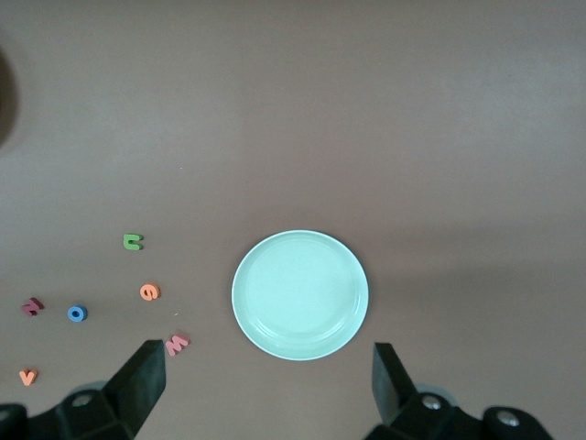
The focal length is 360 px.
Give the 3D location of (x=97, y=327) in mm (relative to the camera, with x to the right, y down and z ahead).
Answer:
(-312, 167, 554)

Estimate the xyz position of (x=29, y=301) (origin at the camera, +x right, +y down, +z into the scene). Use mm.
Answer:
(-412, 123, 544)

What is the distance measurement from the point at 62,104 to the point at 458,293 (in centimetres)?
64.4

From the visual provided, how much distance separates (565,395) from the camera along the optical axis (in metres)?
0.558

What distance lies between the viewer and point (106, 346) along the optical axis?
1.833 feet

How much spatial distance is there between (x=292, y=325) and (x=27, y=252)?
0.422 meters

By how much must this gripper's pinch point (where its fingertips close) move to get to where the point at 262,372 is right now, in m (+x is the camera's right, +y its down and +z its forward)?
(-0.042, 0.180, 0.398)

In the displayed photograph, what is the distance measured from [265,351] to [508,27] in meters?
0.571

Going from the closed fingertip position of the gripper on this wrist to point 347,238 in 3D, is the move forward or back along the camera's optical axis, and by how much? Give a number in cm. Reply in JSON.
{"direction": "forward", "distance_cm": 36.2}

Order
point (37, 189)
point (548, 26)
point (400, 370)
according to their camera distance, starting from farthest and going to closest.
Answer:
point (37, 189) > point (548, 26) > point (400, 370)

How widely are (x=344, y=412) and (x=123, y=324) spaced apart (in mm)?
380

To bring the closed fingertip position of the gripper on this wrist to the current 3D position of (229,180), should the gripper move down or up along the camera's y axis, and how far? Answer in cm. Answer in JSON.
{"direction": "up", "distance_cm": 12.0}

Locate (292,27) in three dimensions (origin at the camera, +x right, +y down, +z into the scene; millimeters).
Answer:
(-4, -265, 482)

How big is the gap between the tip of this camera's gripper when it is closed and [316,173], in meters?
0.374

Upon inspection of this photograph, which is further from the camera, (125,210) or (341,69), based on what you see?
(125,210)

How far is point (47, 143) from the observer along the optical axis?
51.1 centimetres

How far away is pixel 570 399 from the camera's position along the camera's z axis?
1.833ft

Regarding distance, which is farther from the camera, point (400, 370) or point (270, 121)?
point (270, 121)

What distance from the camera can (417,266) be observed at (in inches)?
20.88

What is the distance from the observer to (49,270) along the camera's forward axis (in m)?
0.541

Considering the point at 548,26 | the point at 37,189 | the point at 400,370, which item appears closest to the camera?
the point at 400,370

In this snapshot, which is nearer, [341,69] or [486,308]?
[341,69]

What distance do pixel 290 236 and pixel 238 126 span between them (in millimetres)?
173

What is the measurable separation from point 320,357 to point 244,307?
0.480 ft

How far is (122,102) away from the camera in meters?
0.501

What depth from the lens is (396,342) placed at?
1.803 feet

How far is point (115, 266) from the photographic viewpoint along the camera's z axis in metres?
0.538
